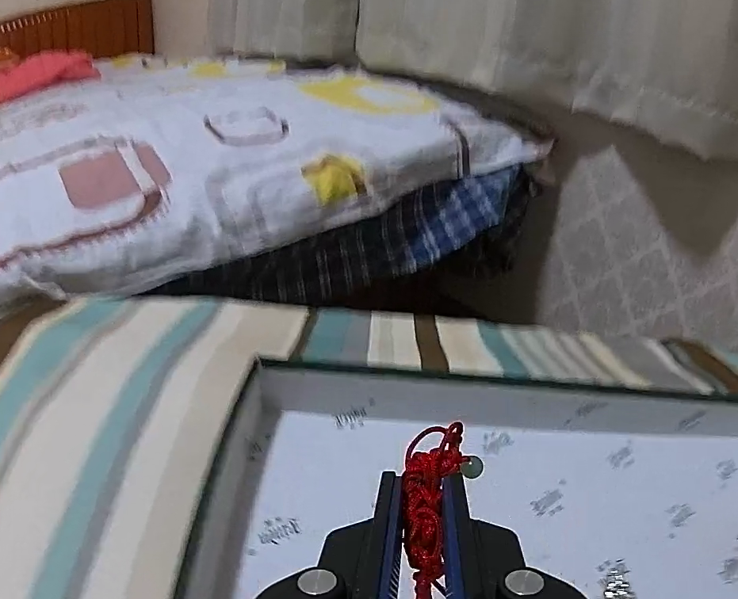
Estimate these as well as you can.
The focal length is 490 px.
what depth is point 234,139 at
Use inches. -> 24.4 in
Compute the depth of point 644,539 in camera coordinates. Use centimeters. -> 18.6 cm
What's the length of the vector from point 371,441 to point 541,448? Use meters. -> 0.089 m
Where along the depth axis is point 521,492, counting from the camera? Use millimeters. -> 212 mm
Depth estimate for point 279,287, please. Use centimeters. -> 64.7 cm
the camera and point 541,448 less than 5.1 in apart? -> no
